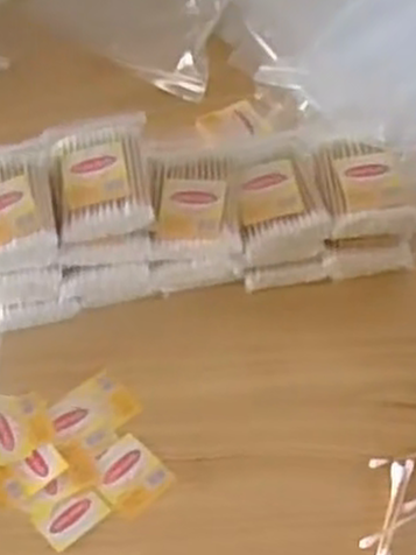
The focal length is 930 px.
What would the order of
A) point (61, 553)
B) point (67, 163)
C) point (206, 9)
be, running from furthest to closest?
1. point (206, 9)
2. point (67, 163)
3. point (61, 553)

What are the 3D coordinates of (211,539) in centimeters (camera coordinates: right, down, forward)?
(0.2, 14.7, 51.2)

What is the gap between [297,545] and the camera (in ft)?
1.68

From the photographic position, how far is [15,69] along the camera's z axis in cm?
72.0

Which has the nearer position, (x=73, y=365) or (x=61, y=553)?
(x=61, y=553)

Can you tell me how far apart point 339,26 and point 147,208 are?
0.746 ft

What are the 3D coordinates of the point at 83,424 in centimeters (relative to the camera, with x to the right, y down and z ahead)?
(-7.6, 9.0, 56.3)

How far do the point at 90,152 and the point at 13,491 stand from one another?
0.690 feet

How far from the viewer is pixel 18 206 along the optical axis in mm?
558

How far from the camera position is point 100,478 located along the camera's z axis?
54.2 cm

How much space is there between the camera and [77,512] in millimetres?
529

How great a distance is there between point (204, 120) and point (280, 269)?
5.45 inches

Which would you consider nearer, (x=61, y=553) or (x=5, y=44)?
(x=61, y=553)

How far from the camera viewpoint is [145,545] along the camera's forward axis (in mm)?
514

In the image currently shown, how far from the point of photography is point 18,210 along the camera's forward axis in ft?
1.82

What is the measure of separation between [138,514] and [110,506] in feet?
0.06

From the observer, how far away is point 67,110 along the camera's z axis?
0.71 m

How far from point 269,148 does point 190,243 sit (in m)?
0.09

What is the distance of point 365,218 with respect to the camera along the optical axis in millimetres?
583

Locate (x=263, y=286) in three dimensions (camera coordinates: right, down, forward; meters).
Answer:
(0.037, 0.006, 0.614)

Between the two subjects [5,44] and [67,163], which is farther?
[5,44]

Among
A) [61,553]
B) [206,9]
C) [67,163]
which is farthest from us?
[206,9]

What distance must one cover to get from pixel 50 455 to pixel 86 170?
0.17 m
